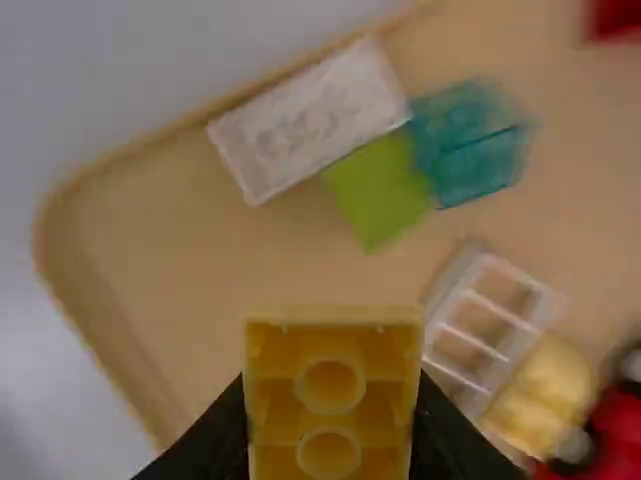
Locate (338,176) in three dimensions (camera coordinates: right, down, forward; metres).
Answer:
(0.003, -0.023, 0.131)

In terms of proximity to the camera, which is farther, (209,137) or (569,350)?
(569,350)

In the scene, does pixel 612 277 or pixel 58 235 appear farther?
pixel 612 277

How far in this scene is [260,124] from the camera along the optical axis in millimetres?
143

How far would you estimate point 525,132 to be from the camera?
161 mm

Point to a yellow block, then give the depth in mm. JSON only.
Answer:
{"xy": [331, 376], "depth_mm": 72}

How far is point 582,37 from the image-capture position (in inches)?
6.08

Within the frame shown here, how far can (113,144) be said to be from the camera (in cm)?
15.3

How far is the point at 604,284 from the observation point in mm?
177

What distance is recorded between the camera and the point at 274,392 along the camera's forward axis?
74 mm

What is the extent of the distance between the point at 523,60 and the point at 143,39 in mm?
148

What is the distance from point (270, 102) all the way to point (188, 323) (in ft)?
0.32

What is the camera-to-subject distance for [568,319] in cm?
18.0

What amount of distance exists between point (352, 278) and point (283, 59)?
0.09m

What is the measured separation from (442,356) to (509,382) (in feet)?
0.09

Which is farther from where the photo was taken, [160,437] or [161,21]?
[160,437]

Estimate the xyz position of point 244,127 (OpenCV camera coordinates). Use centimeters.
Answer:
(-3.1, -4.3, 14.3)

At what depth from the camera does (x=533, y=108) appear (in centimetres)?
15.9
